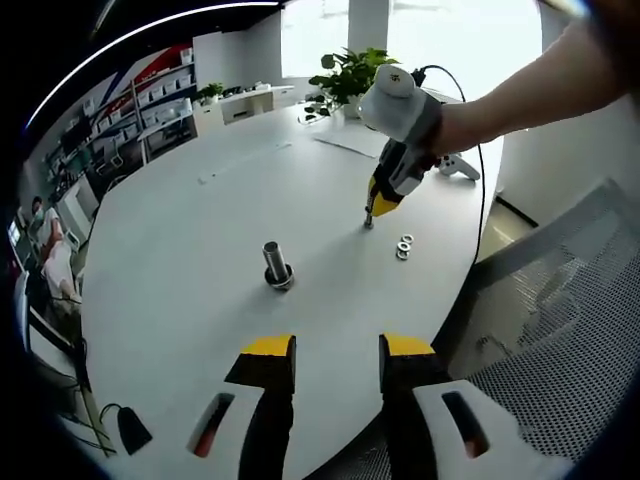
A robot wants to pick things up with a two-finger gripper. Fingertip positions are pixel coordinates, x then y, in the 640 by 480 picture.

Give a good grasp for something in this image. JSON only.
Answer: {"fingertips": [[253, 271], [300, 258]]}

